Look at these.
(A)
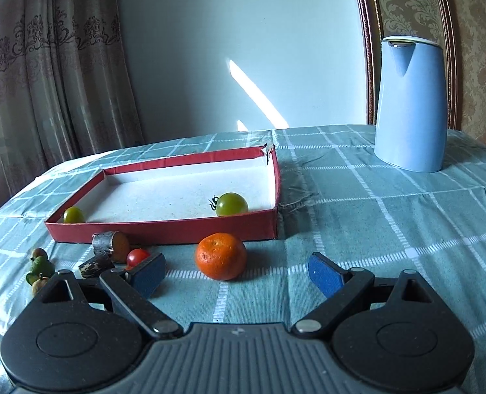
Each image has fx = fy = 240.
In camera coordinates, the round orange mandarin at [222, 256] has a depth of 19.1 cm.
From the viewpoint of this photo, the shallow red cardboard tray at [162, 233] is 23.8 cm away.
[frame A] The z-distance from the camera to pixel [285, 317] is 16.1 cm.
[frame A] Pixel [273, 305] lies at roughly 17.2 cm from the camera.
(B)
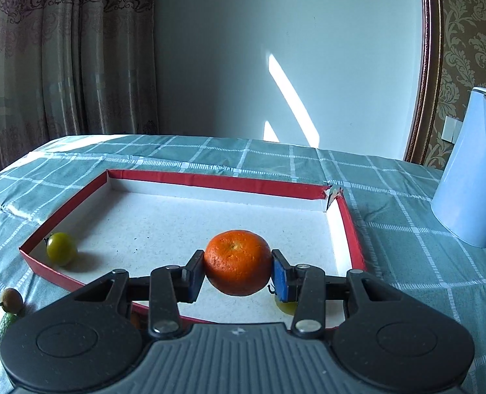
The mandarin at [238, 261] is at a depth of 11.8 cm.
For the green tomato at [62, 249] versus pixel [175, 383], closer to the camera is pixel [175, 383].
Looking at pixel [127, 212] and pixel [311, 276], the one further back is pixel [127, 212].
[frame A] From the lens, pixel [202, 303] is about 18.2 cm away.
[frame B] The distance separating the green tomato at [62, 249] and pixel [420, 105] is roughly 96.9 cm.
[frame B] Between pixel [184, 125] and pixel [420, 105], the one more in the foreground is pixel [420, 105].
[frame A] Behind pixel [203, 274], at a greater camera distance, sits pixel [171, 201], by 12.4 cm.
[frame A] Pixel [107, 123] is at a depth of 112.0 cm.
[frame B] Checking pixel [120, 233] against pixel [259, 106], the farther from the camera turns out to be pixel [259, 106].
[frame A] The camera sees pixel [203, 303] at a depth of 18.3 cm.
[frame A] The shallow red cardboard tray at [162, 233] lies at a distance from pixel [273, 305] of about 13.3 cm.
